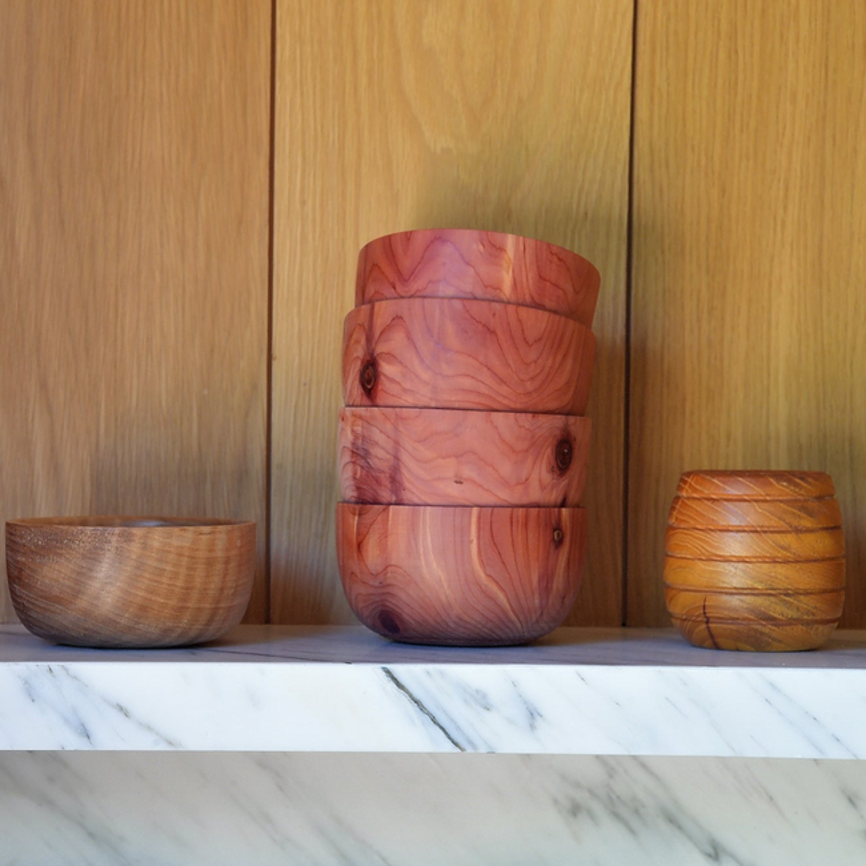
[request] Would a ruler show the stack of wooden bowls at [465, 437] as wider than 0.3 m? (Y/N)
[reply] N
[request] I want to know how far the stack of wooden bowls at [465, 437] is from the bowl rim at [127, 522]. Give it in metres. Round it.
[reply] 0.22 m
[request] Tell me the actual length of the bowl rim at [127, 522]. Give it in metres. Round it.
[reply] 0.15 m
